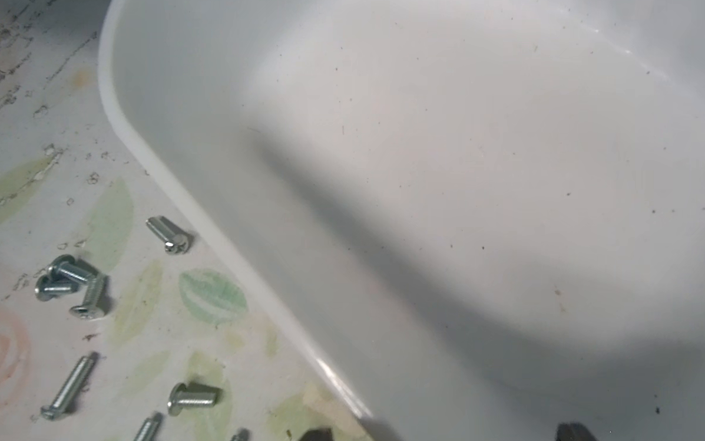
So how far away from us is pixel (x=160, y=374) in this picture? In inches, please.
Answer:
The camera is 7.5 inches from pixel (x=160, y=374).
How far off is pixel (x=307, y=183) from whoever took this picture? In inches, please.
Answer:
Somewhere near 7.5 inches.
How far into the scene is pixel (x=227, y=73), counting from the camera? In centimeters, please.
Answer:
The camera is 20.8 centimeters from pixel (x=227, y=73).
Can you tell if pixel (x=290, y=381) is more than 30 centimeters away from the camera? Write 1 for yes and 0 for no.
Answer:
0
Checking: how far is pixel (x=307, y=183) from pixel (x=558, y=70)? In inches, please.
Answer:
Close to 4.9 inches.
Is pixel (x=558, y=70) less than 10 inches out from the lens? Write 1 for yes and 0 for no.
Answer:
1
